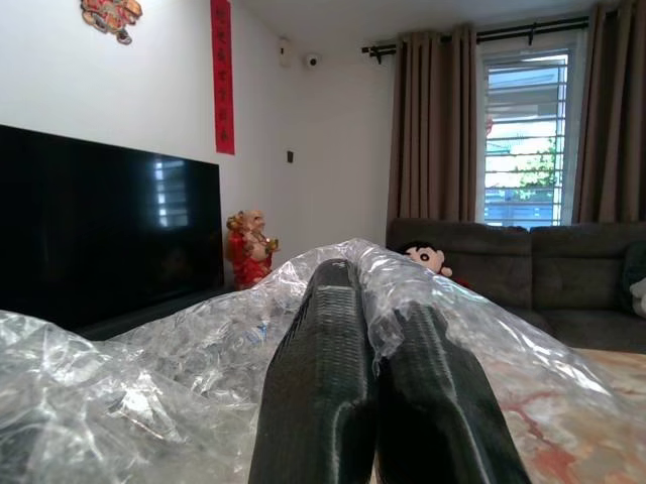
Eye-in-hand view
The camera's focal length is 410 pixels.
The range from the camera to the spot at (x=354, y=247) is 0.110 meters.
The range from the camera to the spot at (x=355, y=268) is 0.094 meters.
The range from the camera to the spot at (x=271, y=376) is 0.065 meters.
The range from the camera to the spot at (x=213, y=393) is 0.092 meters.
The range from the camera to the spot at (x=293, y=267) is 0.114 meters.
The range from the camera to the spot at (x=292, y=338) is 0.067 meters.
